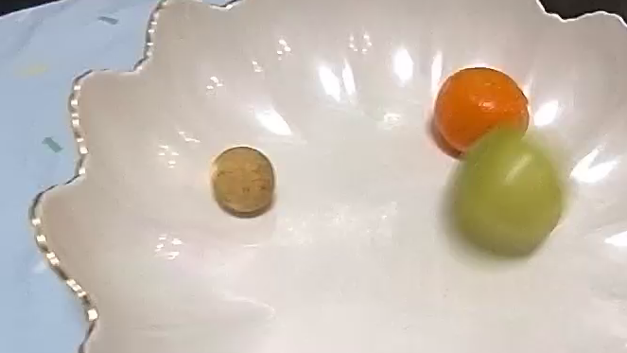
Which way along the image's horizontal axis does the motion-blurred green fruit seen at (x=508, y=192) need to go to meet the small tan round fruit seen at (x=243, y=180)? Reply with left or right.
left

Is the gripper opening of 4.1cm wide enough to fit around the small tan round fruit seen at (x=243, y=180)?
Yes

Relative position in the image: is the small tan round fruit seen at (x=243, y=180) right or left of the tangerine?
left

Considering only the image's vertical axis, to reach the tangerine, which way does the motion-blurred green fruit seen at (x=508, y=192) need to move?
up

